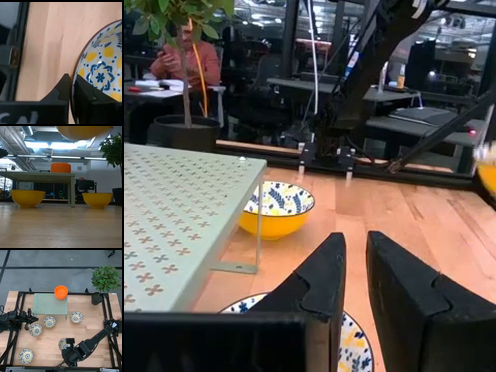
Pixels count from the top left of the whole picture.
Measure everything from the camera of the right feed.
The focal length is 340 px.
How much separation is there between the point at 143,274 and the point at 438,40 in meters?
3.551

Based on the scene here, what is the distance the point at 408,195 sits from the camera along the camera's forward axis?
69.4cm

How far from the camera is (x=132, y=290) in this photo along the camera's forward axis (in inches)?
5.89

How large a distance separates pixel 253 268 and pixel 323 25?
7.373 feet

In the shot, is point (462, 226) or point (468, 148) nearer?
point (462, 226)

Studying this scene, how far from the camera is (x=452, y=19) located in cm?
305.2

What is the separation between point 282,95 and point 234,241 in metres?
1.036

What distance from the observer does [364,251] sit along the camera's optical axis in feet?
1.543

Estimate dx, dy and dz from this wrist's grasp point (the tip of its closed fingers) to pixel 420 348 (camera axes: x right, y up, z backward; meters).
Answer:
(0.005, -0.010, 0.048)

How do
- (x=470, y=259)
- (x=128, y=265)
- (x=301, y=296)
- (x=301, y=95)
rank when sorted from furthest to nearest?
(x=301, y=95) > (x=470, y=259) > (x=128, y=265) > (x=301, y=296)

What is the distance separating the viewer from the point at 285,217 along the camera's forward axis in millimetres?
441

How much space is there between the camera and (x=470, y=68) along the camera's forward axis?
10.249 ft

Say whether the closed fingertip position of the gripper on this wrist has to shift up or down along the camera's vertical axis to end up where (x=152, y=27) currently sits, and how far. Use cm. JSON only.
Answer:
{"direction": "up", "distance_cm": 27.5}

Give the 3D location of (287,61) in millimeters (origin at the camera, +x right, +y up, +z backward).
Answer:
(-94, 534, -1446)

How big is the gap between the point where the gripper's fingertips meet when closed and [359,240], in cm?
39.7

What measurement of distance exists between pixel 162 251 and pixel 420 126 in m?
1.005

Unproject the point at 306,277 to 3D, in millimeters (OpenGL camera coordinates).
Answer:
(-1, -20, -72)

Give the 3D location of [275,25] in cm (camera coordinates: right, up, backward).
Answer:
(-30.2, 141.4, -296.6)

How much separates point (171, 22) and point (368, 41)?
33.8 centimetres

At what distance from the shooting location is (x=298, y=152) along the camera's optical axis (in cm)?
83.9

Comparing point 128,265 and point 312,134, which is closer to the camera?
point 128,265

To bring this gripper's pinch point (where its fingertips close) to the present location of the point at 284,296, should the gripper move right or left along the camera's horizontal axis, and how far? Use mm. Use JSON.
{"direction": "left", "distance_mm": 20}

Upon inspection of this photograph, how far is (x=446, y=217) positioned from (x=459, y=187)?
18.9 centimetres

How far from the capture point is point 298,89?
1318 millimetres

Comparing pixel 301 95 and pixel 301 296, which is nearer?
pixel 301 296

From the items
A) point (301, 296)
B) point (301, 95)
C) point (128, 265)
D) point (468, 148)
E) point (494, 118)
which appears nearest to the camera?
point (301, 296)

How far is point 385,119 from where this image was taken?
3.658 feet
